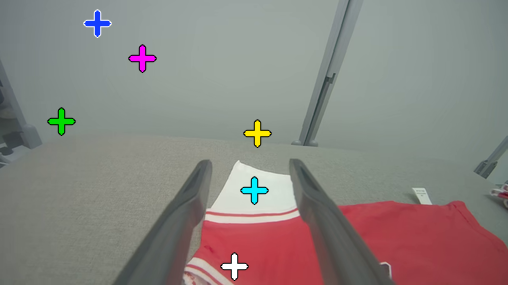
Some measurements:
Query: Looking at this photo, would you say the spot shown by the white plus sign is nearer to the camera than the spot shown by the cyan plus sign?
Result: yep
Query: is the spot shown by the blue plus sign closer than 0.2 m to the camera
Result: nope
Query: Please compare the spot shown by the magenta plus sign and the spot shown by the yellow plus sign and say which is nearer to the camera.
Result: the spot shown by the magenta plus sign
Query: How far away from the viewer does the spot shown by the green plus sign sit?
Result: 0.618 m
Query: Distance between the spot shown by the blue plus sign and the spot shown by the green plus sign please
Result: 0.349 m
